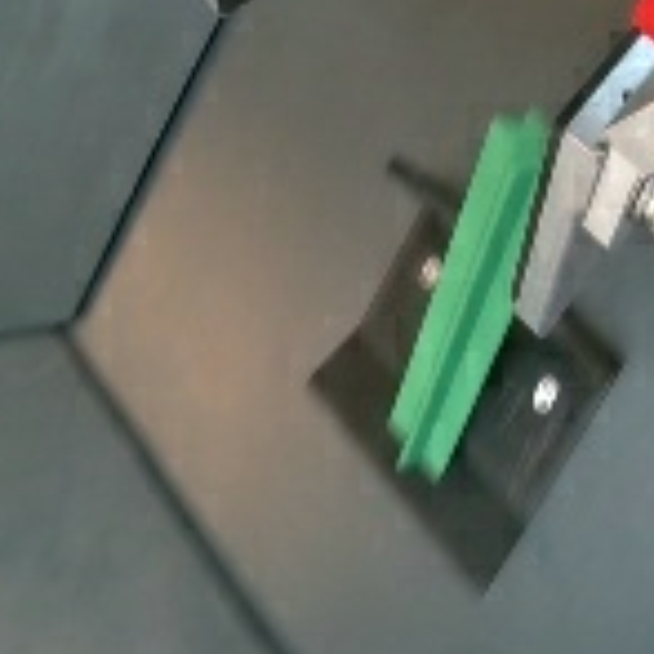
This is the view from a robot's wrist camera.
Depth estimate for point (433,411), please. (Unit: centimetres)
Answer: around 33.5 centimetres
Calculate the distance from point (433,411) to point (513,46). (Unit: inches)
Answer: around 6.0 inches
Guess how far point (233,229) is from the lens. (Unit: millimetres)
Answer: around 440 millimetres
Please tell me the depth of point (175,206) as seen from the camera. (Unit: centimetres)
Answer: around 46.0 centimetres
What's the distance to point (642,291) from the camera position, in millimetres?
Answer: around 337 millimetres
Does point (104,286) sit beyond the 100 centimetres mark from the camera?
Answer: no
